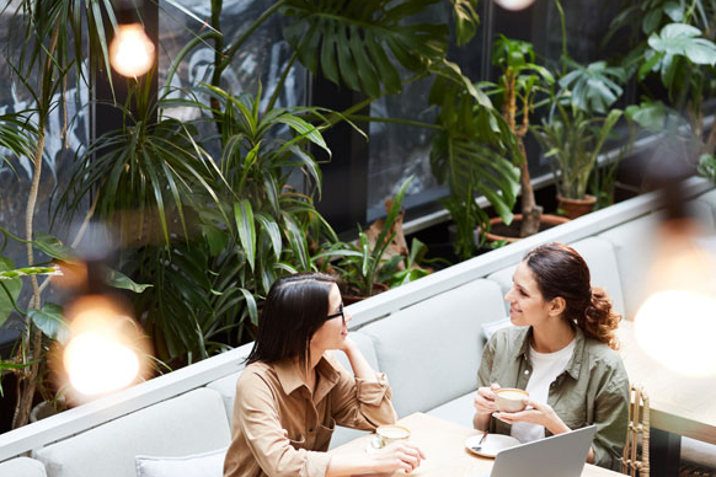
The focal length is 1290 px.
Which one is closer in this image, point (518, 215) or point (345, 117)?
point (345, 117)

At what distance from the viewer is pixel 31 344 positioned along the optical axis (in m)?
4.17

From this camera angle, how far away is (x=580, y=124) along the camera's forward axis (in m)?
6.84

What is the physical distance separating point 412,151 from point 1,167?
2.60m

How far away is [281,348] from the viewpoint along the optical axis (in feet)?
11.7

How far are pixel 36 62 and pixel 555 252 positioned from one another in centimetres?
199

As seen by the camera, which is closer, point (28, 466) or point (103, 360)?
point (28, 466)

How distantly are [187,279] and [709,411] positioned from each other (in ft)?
6.16

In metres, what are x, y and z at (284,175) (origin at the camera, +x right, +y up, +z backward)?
(-0.29, 0.25, -5.09)

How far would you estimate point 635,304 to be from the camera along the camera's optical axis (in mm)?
6100

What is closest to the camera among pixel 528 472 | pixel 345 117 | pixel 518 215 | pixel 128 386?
pixel 528 472

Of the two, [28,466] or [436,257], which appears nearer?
[28,466]

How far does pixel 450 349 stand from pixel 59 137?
1.71m

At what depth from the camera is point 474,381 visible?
5220 millimetres

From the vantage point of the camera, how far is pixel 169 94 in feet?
16.4

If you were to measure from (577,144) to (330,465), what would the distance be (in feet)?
12.6

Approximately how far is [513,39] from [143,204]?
3130mm

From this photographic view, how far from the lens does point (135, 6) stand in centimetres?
429

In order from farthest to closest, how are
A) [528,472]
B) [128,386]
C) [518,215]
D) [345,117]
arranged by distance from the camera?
[518,215], [345,117], [128,386], [528,472]

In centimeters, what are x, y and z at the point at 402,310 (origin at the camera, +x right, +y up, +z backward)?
(17, -28, -501)

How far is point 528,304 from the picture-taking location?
378 cm

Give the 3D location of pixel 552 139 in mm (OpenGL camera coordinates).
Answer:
(1043, 530, -6956)

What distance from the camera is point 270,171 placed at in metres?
4.88
